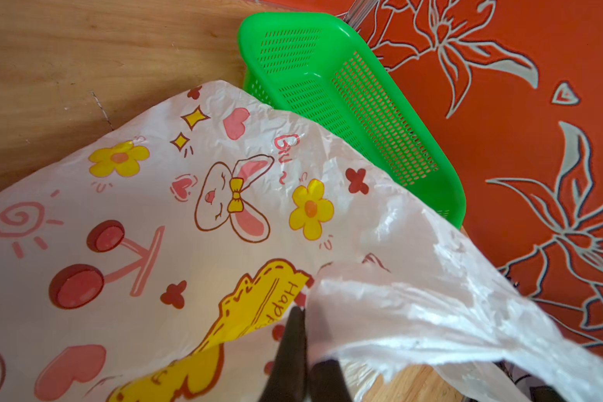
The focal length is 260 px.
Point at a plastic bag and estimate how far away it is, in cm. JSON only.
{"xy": [119, 280], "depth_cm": 20.3}
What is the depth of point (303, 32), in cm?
40.1
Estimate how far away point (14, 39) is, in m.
0.256
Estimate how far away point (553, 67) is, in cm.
47.4
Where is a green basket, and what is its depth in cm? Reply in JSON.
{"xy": [317, 74], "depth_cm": 49.6}
